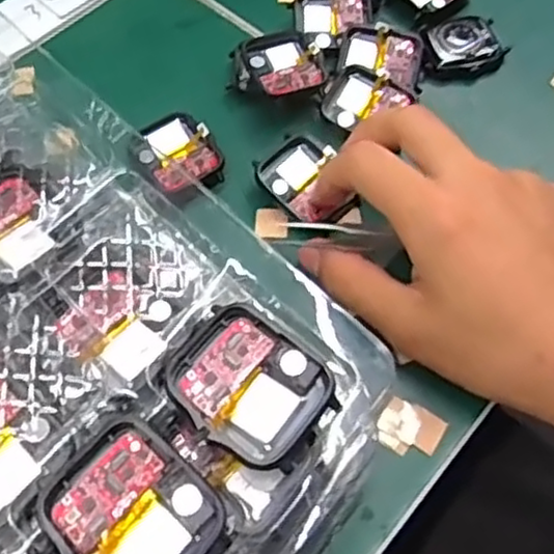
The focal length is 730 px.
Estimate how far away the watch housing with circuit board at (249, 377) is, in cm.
21.5
